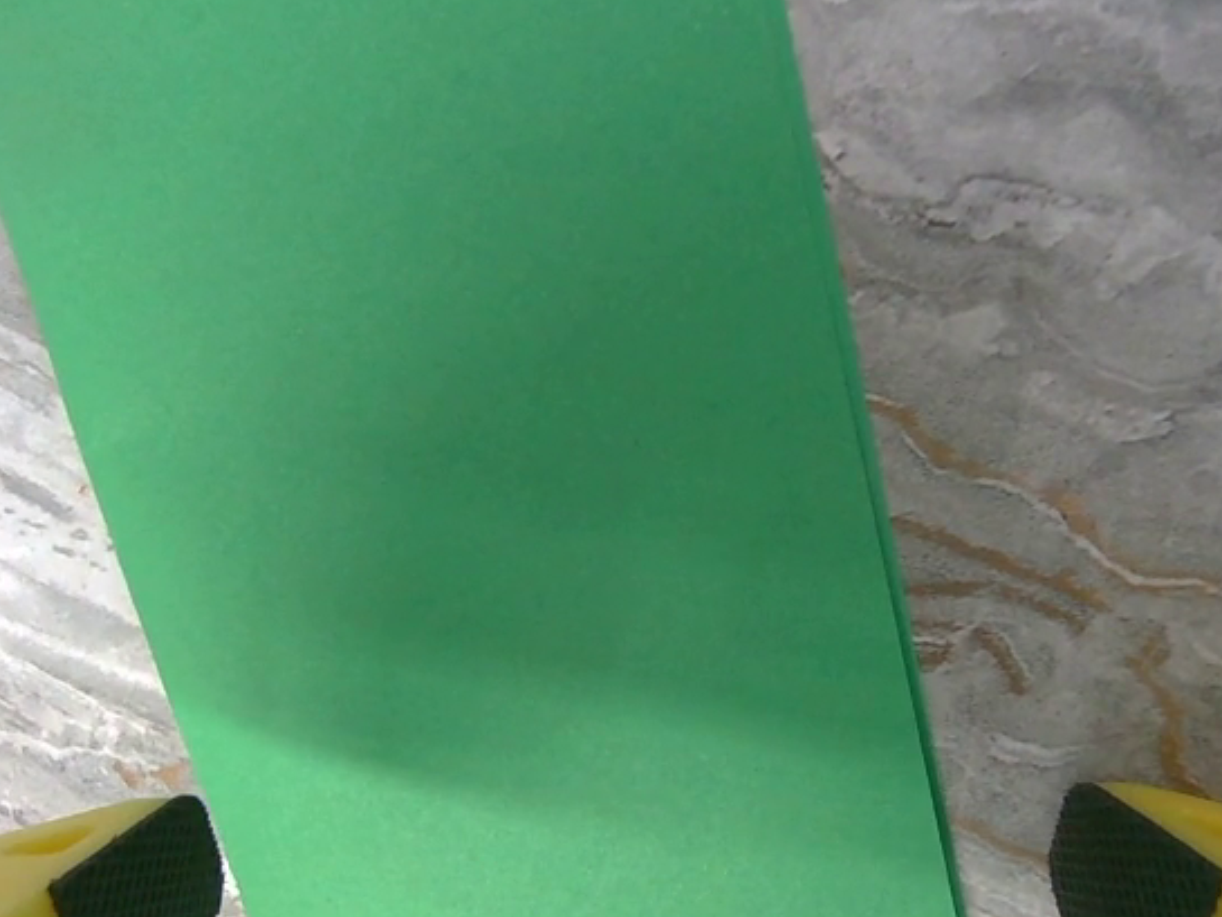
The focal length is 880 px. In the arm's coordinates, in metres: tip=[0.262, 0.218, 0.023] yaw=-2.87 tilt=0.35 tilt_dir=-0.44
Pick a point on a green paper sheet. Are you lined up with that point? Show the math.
Green paper sheet: at (431, 272)
Where the gripper would land: (662, 777)
Gap right in the picture ≈ -0.025 m
Gap up in the picture ≈ 0.059 m
Picture right, in the arm's axes = (cos(yaw), sin(yaw)) = (cos(-2.87), sin(-2.87)) = (-0.963, -0.268)
Picture up, in the arm's axes = (-sin(yaw), cos(yaw)) = (0.268, -0.963)
Move = gap right × picture right + gap up × picture up = -0.025 × (-0.963, -0.268) + 0.059 × (0.268, -0.963) = (0.040, -0.050) m
Target = tip + move = (0.262, 0.218) + (0.040, -0.050) = (0.302, 0.168) m
Length of the move = √(0.040² + (-0.050)²) = 0.064 m
Lined up (within 0.02 m)? 0.064 ≥ 0.02, so no
